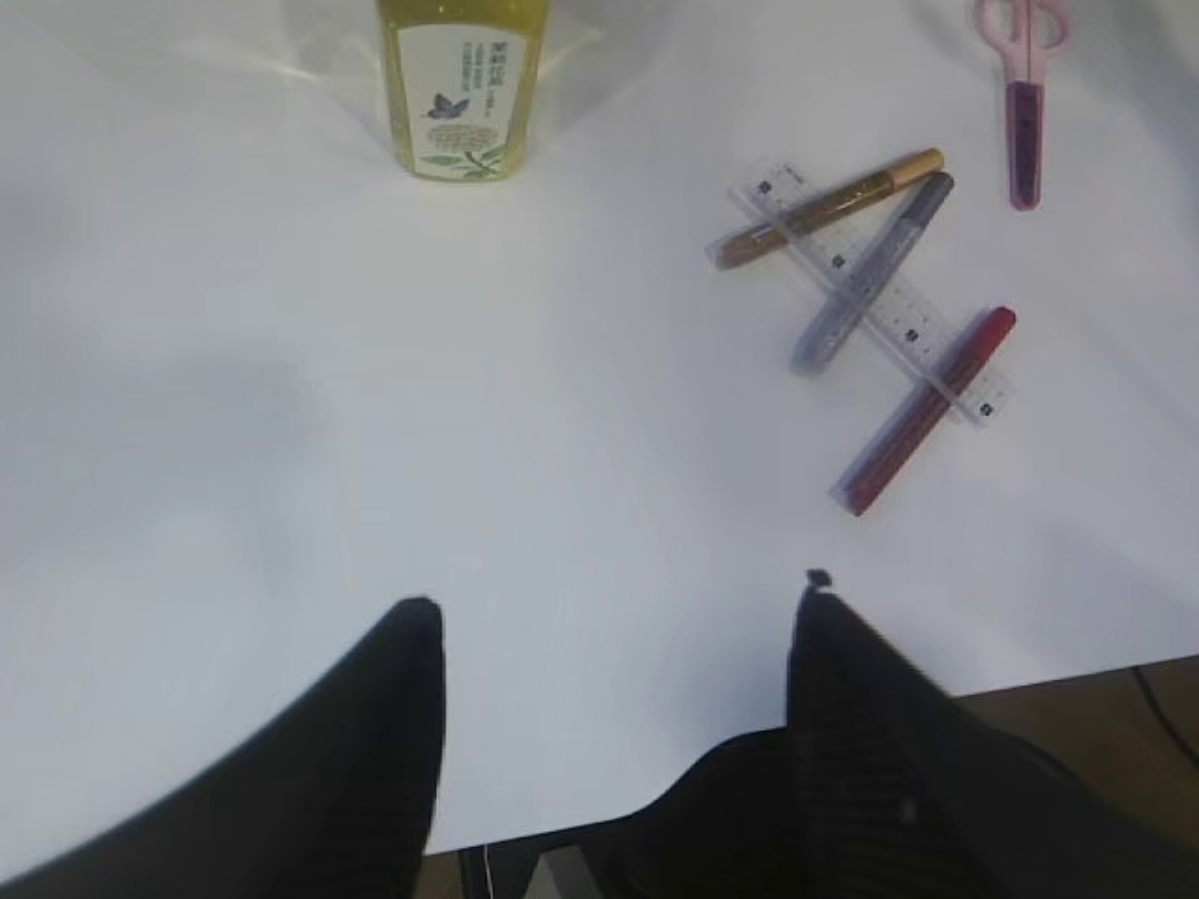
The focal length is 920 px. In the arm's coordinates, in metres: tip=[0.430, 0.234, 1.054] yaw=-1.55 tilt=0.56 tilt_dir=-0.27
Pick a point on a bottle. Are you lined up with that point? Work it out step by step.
Bottle: at (461, 85)
Going straight down, the gripper lands at: (488, 598)
Gap right in the image ~ -0.020 m
Gap up in the image ~ 0.187 m
Image right, in the arm's axes = (cos(yaw), sin(yaw)) = (cos(-1.55), sin(-1.55)) = (0.021, -1.000)
Image up, in the arm's axes = (-sin(yaw), cos(yaw)) = (1.000, 0.021)
Move = gap right * image right + gap up * image up = -0.020 * (0.021, -1.000) + 0.187 * (1.000, 0.021) = (0.187, 0.024) m
New position = tip + move = (0.430, 0.234) + (0.187, 0.024) = (0.617, 0.258) m
Length of the move = sqrt(0.187**2 + 0.024**2) = 0.189 m
Lined up (within 0.02 m)? 0.189 >= 0.02, so no
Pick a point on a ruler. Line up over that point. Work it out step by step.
Ruler: at (873, 291)
Going straight down, the gripper lands at: (488, 598)
Gap right in the image ~ 0.180 m
Gap up in the image ~ 0.147 m
Image right, in the arm's axes = (cos(yaw), sin(yaw)) = (cos(-1.55), sin(-1.55)) = (0.021, -1.000)
Image up, in the arm's axes = (-sin(yaw), cos(yaw)) = (1.000, 0.021)
Move = gap right * image right + gap up * image up = 0.180 * (0.021, -1.000) + 0.147 * (1.000, 0.021) = (0.151, -0.177) m
New position = tip + move = (0.430, 0.234) + (0.151, -0.177) = (0.581, 0.057) m
Length of the move = sqrt(0.151**2 + (-0.177)**2) = 0.233 m
Lined up already (within 0.02 m)? 0.233 >= 0.02, so no
